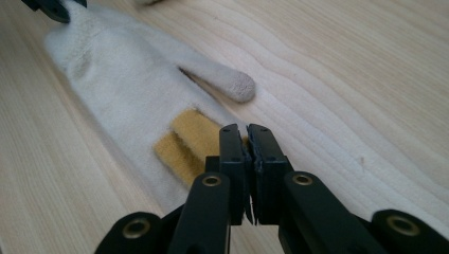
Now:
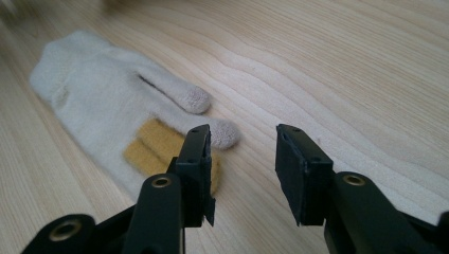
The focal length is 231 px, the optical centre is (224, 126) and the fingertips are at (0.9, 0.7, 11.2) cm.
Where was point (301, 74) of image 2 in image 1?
[345, 86]
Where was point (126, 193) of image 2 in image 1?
[157, 194]
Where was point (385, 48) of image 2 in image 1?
[437, 66]
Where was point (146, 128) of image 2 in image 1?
[183, 120]
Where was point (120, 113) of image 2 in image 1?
[156, 101]
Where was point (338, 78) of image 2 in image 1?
[384, 95]
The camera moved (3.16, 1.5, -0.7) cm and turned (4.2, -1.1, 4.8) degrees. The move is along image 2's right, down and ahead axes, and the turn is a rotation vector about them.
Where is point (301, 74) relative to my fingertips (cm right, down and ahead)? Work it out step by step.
Match in image 1: (345, 86)
Lens distortion: small
Without the rotation = (345, 86) rotated by (-4.2, 1.1, -4.8) degrees = (346, 93)
Shift in x = 346 - 301 = 45 px
Pixels from centre = 346 - 224 = 122 px
Depth = (focal length × move right - pixels from centre × move ahead) / shift = (231 × 3.16 - 122 × (-0.7)) / 45 = (729.96 - (-85.4)) / 45 = 815.36 / 45 = 18.1 cm
Right of the camera = (x - centre x) × depth / focal length = (301 - 224) × 18.1 / 231 = 6.0 cm
Down from the camera = (y - centre y) × depth / focal length = (74 - 126) × 18.1 / 231 = -4.1 cm
From the fingertips = (right, down, depth) - fingertips = (6.0, -4.1, 18.1) - (0.9, 0.7, 11.2) = (5.1, -4.8, 6.9) cm
Would the fingertips close on that exact spot? no
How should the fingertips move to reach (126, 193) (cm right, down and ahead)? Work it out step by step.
Match in image 1: (157, 194)
Lens distortion: small
Without the rotation = (157, 194) rotated by (-4.2, 1.1, -4.8) degrees = (167, 218)
Shift in x = 167 - 126 = 41 px
Pixels from centre = 167 - 224 = -57 px
Depth = (focal length × move right - pixels from centre × move ahead) / shift = (231 × 3.16 - (-57) × (-0.7)) / 41 = (729.96 - 39.9) / 41 = 690.06 / 41 = 16.8 cm
Right of the camera = (x - centre x) × depth / focal length = (126 - 224) × 16.8 / 231 = -7.1 cm
Down from the camera = (y - centre y) × depth / focal length = (193 - 126) × 16.8 / 231 = 4.9 cm
From the fingertips = (right, down, depth) - fingertips = (-7.1, 4.9, 16.8) - (0.9, 0.7, 11.2) = (-8.0, 4.2, 5.6) cm
Would the fingertips close on that exact spot? no
